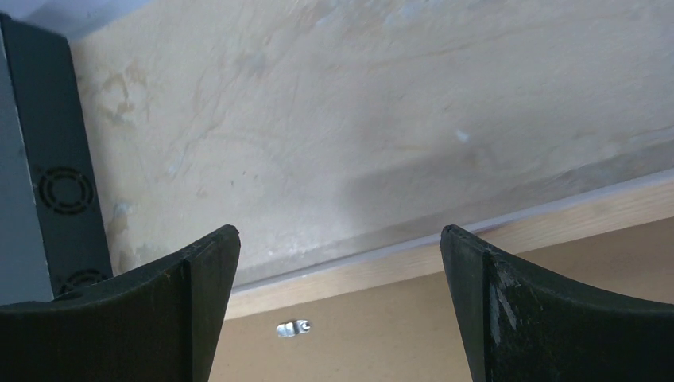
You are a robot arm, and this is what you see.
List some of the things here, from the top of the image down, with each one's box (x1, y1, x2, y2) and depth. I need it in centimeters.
- black box: [0, 15, 113, 305], 24.3 cm
- small silver metal object: [277, 320, 311, 338], 21.9 cm

